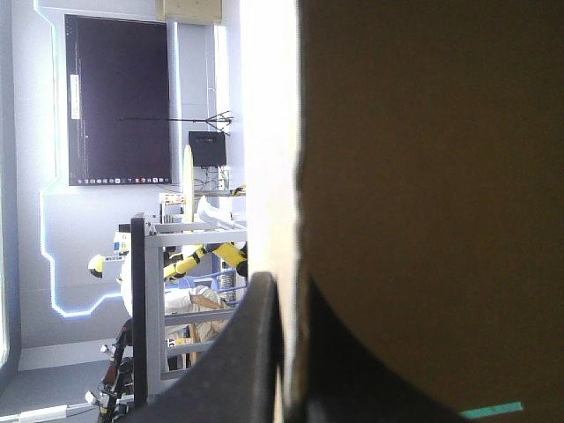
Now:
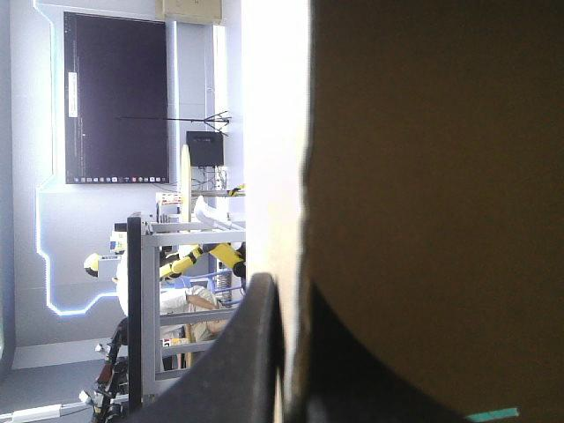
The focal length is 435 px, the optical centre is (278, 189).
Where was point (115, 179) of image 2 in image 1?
[118, 180]
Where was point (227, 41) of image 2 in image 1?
[228, 42]
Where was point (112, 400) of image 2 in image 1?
[118, 400]
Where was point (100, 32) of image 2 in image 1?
[102, 33]
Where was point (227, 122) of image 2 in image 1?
[229, 121]
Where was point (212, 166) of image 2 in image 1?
[215, 166]
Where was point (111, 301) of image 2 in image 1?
[116, 302]
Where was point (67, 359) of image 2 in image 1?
[73, 360]
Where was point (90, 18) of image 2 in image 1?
[91, 19]
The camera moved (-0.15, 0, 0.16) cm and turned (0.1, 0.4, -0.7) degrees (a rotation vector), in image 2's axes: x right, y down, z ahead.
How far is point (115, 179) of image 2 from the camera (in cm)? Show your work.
Same point in image 1: (118, 180)
Lens distortion: small
Without the rotation = (118, 180) rotated by (-0.1, -0.4, 0.7) degrees = (115, 179)
Disparity in x = 115 − 115 = 0 px, too small to triangulate
Depth by eye ≈ 518.1 cm
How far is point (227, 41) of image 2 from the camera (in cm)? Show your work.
Same point in image 1: (228, 42)
Lens distortion: small
Without the rotation = (228, 42) rotated by (-0.1, -0.4, 0.7) degrees = (227, 42)
Disparity in y = 42 − 41 = 1 px, too small to triangulate
Depth by eye ≈ 546.8 cm
